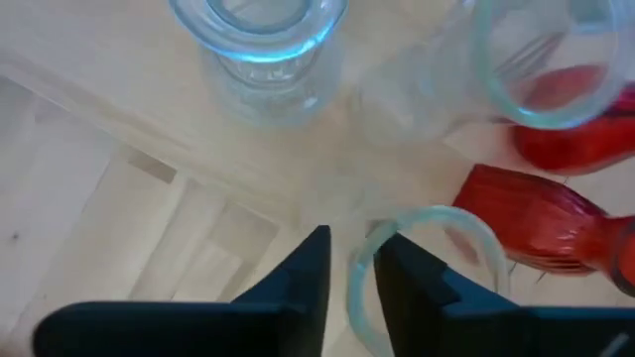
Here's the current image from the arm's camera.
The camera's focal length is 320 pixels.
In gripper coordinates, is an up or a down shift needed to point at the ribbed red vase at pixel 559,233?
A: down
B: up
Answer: A
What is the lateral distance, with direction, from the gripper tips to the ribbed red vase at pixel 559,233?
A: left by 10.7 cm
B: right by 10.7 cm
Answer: B
